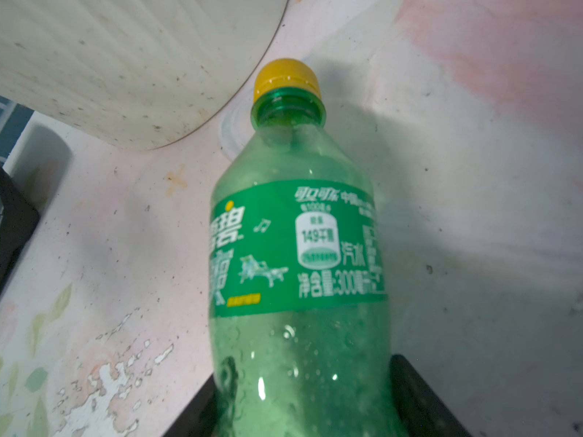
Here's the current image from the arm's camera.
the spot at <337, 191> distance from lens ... 6.8 cm
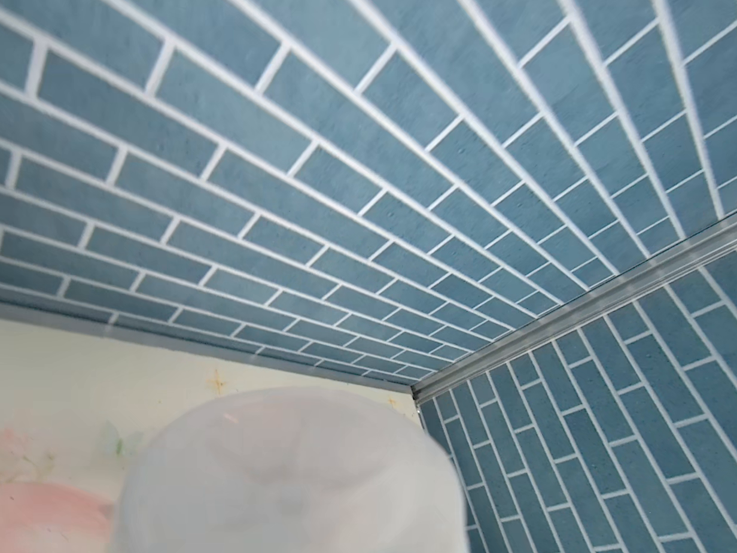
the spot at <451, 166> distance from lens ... 41.8 cm
